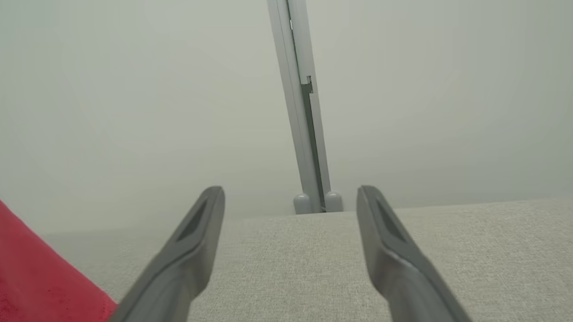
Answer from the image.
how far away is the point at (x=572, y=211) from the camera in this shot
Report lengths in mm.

roughly 334 mm

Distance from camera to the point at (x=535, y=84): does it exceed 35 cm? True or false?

true

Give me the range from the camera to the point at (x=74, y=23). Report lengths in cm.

roughly 69.0 cm

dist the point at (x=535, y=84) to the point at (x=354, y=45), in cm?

roughly 32.5 cm

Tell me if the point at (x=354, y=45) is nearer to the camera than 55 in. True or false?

true

